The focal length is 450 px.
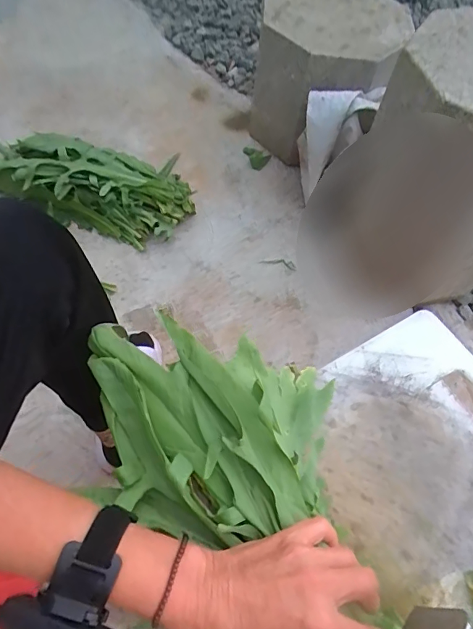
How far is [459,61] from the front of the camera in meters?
0.584

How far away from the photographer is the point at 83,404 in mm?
502

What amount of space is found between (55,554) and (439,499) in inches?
11.45

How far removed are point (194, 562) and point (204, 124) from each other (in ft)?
3.401

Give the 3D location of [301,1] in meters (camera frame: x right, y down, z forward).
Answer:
(0.122, -0.595, 0.882)

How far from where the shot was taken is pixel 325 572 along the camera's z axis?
0.274 m

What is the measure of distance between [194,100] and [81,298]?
86.5cm

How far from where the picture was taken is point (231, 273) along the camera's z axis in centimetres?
85.0

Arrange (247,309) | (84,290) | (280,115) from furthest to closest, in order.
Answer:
(280,115) > (247,309) > (84,290)

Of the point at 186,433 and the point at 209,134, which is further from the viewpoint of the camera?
the point at 209,134

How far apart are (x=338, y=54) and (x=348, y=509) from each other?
30.53 inches

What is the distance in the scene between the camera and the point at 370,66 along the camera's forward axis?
80.1 cm

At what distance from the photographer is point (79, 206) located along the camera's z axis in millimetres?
856

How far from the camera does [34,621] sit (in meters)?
0.268

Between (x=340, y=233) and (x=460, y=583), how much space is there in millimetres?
623

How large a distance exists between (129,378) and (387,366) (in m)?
0.238

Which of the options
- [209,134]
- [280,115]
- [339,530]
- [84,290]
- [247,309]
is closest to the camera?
[339,530]

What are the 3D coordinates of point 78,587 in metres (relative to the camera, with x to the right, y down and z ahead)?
(-0.093, 0.160, 0.257)

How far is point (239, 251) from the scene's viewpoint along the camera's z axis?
34.76 inches

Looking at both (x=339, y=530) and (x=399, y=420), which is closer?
(x=339, y=530)

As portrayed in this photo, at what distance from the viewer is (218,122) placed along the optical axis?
112.7 cm

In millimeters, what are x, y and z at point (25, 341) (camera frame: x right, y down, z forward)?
(-168, 22, 355)

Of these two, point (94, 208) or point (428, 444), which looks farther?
point (94, 208)
